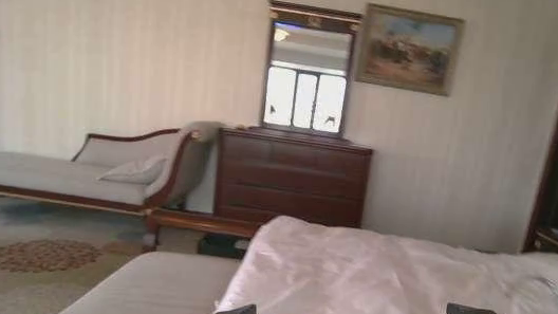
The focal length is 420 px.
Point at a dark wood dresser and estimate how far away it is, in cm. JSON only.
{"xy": [273, 173], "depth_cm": 313.2}
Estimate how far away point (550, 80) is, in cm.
350.3
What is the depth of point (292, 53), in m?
3.364
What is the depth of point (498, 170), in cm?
367.1
